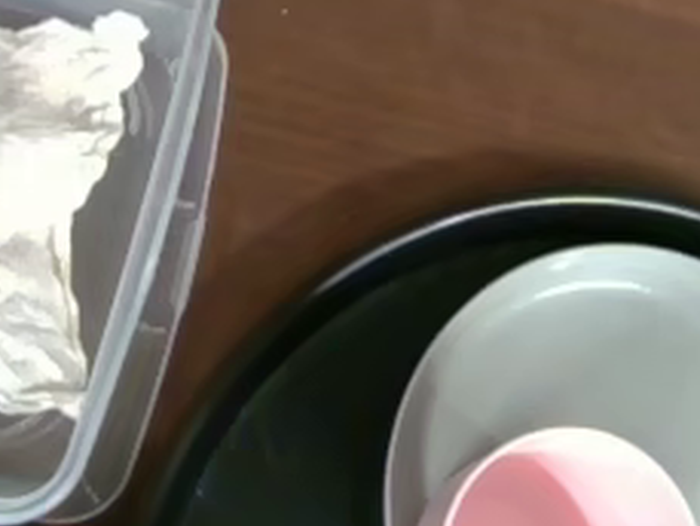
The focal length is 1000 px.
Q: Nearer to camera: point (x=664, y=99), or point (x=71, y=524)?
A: point (x=71, y=524)
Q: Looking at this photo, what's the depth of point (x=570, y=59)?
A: approx. 41.3 cm
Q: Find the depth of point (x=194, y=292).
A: approx. 36.2 cm
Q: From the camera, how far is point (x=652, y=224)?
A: approx. 38.3 cm
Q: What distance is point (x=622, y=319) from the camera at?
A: approx. 38.1 cm
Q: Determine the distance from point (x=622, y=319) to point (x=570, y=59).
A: approx. 11.3 cm
